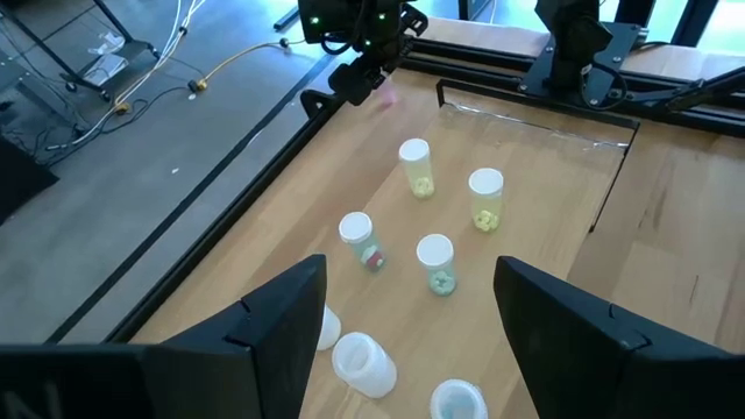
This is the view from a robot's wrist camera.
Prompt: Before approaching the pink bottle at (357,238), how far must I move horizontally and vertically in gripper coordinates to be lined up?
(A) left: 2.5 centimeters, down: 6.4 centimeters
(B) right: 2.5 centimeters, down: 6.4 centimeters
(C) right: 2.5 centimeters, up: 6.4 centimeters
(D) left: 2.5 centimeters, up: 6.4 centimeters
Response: A

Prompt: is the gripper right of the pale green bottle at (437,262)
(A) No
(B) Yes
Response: A

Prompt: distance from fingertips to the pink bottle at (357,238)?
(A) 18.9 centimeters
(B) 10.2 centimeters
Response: A

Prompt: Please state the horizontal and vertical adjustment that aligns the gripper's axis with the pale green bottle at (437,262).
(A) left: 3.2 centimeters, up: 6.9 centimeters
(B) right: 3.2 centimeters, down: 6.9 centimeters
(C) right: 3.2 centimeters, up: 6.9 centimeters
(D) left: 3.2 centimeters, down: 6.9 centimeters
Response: B

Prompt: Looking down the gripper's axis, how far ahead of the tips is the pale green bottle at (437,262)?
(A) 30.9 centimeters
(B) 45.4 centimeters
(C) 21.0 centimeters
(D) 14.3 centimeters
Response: D

